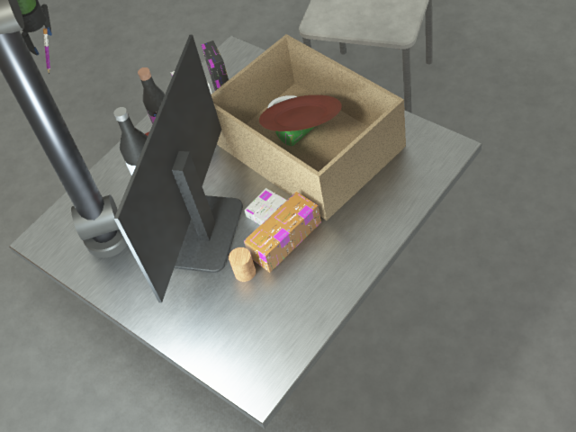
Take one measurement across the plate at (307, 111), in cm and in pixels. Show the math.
Real size ≈ 20.4 cm
Edges: (259, 121), (340, 105)
Size in the image = √((340 - 259)² + (121 - 105)²) = 83 px
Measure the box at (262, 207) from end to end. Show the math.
Real size ≈ 8.9 cm
Edges: (251, 219), (276, 194)
Size in the image = √((276 - 251)² + (219 - 194)²) = 35 px
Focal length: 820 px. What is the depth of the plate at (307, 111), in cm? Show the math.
Depth = focal length · real size / size in the image = 820 · 20.4 / 83 = 201.5 cm
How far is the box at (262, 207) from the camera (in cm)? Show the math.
Depth = focal length · real size / size in the image = 820 · 8.9 / 35 = 208.5 cm
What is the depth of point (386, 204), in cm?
200.2
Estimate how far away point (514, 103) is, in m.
3.301
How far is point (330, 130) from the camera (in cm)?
216.7
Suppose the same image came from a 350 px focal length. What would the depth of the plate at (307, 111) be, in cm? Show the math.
Depth = focal length · real size / size in the image = 350 · 20.4 / 83 = 86.0 cm
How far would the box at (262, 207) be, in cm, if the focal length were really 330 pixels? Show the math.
Depth = focal length · real size / size in the image = 330 · 8.9 / 35 = 83.9 cm
